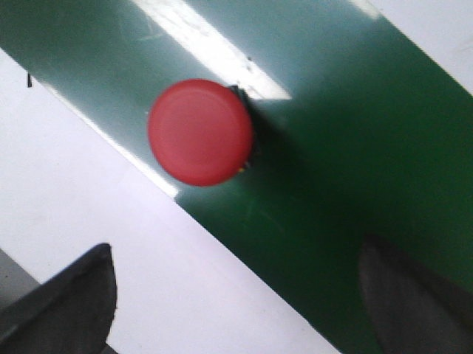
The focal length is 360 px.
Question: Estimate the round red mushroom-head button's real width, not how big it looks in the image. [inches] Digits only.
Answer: 1.6

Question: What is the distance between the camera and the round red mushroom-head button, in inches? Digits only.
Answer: 5.3

